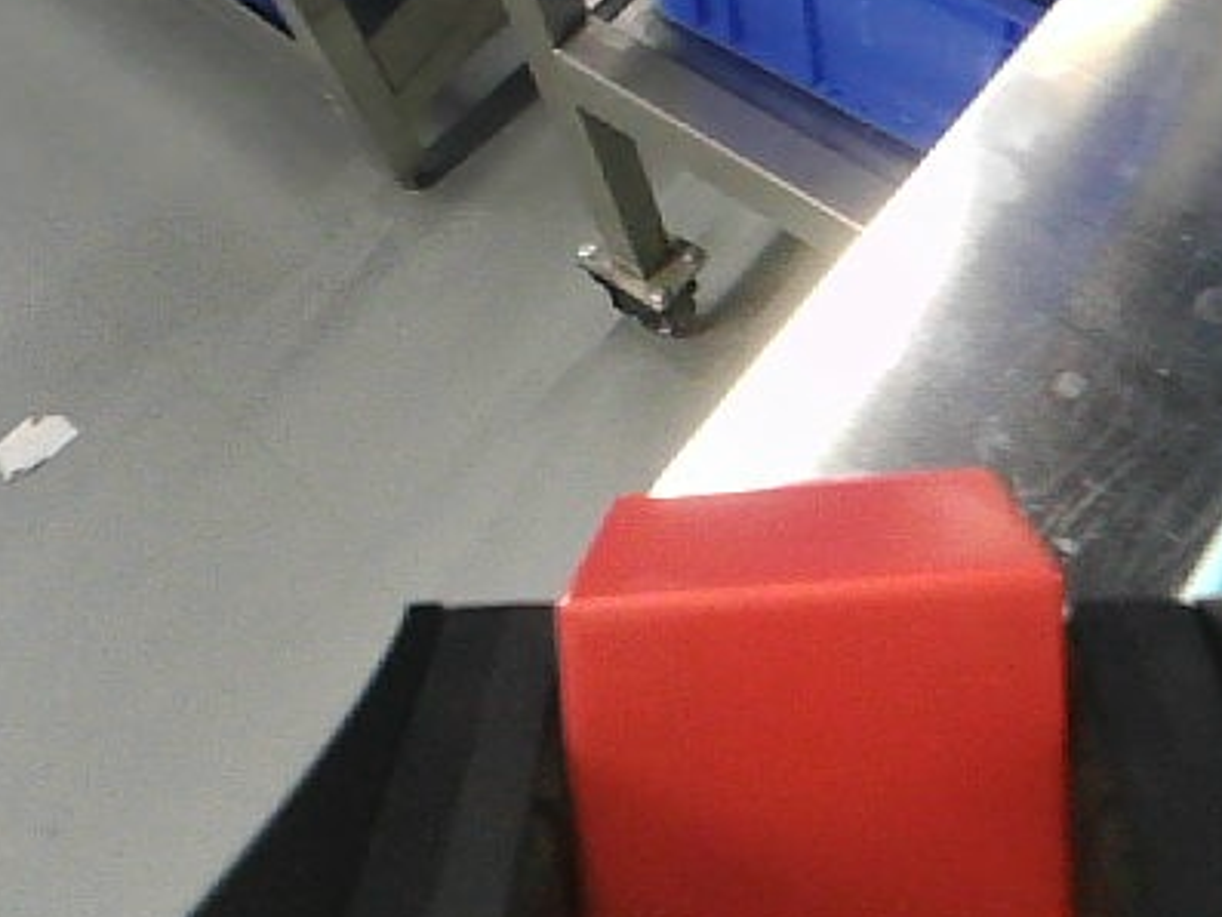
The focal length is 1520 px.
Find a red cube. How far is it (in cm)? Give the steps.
Location: (817, 675)
Edge pixels: (573, 793), (1064, 753)
Span in pixels = √((1064 − 573)² + (793 − 753)²) = 493 px
Actual span ≈ 3.2 cm
Depth = focal length × actual span / span in pixels = 1520 × 3.2 / 493 = 9.9 cm
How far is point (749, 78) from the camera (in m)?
0.93
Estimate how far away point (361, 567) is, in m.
1.18
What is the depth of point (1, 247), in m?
1.39
